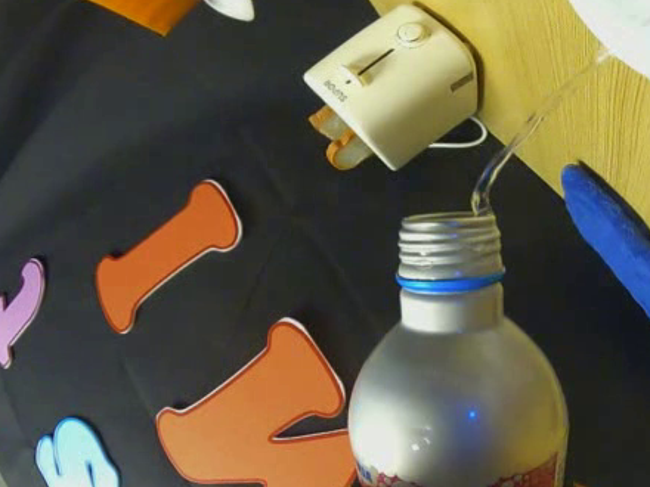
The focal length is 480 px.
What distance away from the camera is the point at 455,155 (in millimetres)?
651

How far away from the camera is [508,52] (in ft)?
1.222

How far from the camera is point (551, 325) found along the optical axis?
0.505 meters

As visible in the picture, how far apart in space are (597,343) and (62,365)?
87.5 cm

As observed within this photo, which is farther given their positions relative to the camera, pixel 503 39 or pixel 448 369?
pixel 503 39

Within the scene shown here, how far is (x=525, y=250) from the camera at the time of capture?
1.860ft

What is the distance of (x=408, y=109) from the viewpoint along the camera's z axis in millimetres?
481

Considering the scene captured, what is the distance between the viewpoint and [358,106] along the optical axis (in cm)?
46.5

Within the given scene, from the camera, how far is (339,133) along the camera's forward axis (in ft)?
1.825

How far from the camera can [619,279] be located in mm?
468

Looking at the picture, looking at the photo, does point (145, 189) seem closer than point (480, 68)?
No

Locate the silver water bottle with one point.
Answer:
[458, 402]

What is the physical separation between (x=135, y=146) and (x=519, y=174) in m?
0.583

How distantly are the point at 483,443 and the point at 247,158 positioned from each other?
0.646 m

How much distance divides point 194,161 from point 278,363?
1.170ft

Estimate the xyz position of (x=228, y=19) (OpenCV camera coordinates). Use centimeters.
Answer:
(-17.7, -39.8, 66.5)

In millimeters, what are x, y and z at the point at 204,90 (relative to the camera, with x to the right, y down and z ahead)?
(-196, -265, 680)

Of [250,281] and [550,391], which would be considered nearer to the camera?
[550,391]
